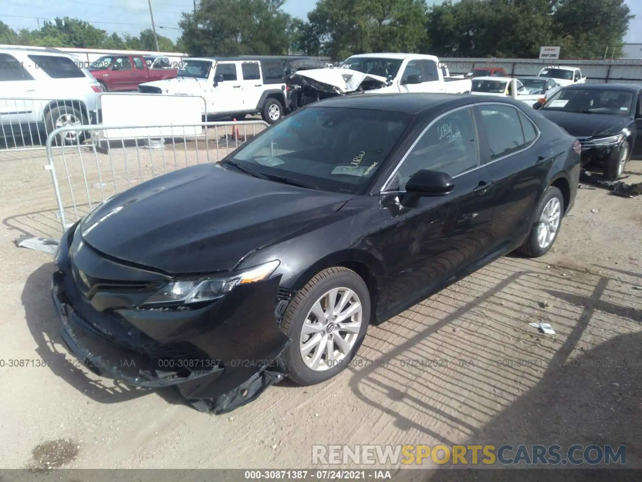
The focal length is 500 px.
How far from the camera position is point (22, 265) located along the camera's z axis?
4719 mm

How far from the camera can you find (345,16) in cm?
4000

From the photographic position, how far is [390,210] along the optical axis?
328 centimetres

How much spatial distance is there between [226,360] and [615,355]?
2.81 metres

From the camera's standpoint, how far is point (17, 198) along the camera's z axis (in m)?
6.88

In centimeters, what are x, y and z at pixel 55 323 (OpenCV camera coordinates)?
(-203, 63, 379)

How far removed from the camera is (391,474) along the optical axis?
2.59 meters

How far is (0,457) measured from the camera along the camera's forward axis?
262cm

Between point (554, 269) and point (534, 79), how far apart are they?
1416 centimetres

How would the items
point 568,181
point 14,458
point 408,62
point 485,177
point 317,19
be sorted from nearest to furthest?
point 14,458 < point 485,177 < point 568,181 < point 408,62 < point 317,19

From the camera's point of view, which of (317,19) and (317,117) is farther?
(317,19)

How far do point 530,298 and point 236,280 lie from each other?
2974 mm

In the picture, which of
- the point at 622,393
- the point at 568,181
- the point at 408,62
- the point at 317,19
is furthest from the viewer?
the point at 317,19

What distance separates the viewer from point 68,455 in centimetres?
264

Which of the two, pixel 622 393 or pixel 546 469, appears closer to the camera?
pixel 546 469

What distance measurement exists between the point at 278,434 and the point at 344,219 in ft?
4.31

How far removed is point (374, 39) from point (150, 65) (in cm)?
2310

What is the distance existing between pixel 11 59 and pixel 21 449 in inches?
408

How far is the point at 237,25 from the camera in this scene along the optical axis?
141ft

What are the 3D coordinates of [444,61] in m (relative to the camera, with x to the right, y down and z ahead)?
(9.31, -13.55, 37.41)

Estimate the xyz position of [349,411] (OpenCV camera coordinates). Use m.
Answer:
(0.17, 1.03, 2.99)

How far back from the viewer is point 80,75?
1152cm

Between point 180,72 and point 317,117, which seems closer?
point 317,117
